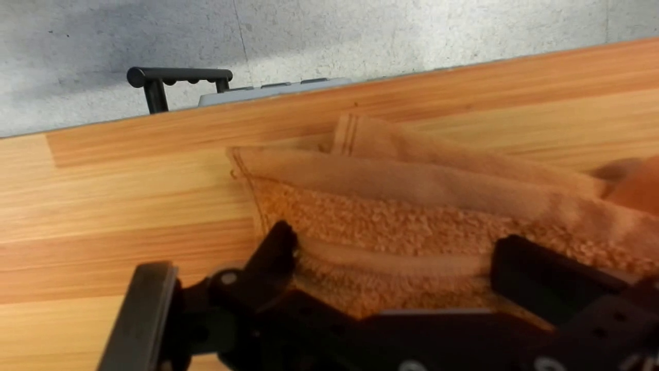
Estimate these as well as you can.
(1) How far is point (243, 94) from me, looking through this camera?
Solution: 25.7 cm.
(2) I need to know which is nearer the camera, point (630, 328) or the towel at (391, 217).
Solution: Point (630, 328).
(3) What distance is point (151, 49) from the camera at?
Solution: 71.3 cm.
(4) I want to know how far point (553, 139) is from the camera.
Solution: 13.1 cm.
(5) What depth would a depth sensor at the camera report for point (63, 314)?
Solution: 18.0 cm.
